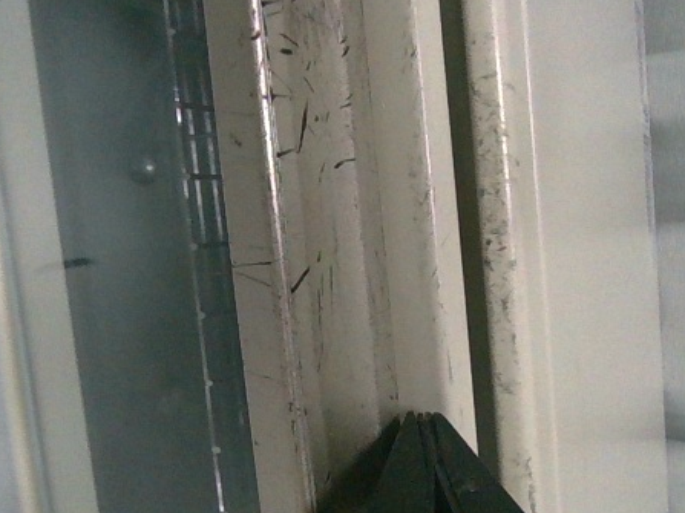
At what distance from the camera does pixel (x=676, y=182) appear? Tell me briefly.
Depth: 0.273 metres.

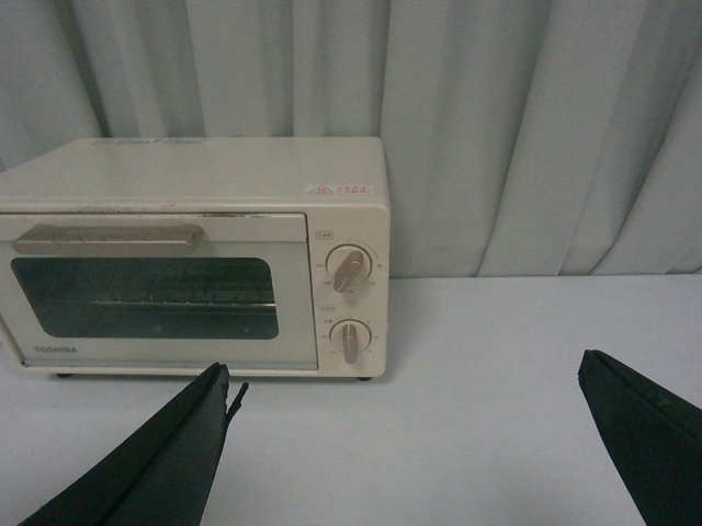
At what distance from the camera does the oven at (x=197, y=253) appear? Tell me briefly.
Depth: 0.351 metres.

